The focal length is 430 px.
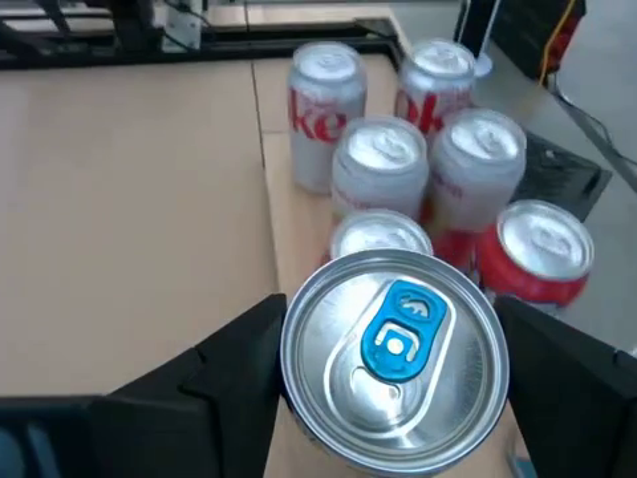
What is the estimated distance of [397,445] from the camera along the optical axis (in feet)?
0.276

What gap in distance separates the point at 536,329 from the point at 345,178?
20.5 centimetres

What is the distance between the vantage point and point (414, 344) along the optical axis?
0.304ft

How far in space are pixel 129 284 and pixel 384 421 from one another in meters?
0.354

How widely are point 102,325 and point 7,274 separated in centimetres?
11.6

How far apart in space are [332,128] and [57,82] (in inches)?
18.48

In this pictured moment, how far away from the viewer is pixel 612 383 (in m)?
0.060

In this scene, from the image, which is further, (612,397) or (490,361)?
(490,361)

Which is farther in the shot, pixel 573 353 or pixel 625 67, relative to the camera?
pixel 625 67

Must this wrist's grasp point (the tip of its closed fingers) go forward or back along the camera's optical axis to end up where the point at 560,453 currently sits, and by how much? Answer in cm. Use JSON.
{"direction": "back", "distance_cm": 3.6}

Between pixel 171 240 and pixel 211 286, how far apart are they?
72 millimetres

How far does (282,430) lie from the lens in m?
0.289

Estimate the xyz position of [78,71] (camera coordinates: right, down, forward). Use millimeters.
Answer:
(-338, -238, 632)

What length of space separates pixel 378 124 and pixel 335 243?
10.9cm

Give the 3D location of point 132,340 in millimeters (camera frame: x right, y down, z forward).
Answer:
(-147, 80, 350)

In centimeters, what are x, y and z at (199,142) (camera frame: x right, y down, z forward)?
(-14.3, -11.6, 53.2)

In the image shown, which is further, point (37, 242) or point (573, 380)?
point (37, 242)

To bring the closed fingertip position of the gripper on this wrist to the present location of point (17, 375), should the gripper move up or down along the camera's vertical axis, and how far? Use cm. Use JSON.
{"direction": "down", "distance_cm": 8.1}

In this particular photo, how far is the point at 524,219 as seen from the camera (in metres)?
0.237

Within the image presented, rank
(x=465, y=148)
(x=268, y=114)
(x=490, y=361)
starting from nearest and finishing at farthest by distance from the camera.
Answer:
1. (x=490, y=361)
2. (x=465, y=148)
3. (x=268, y=114)

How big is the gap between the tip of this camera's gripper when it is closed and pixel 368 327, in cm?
1.6

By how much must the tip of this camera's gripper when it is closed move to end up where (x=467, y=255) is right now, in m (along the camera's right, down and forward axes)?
(0.100, -0.006, 0.227)

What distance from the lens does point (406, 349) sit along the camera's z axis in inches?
3.60

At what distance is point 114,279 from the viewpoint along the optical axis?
395 millimetres

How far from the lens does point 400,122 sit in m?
0.294

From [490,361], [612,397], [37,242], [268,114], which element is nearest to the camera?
[612,397]

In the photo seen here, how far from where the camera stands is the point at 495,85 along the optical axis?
2.078m
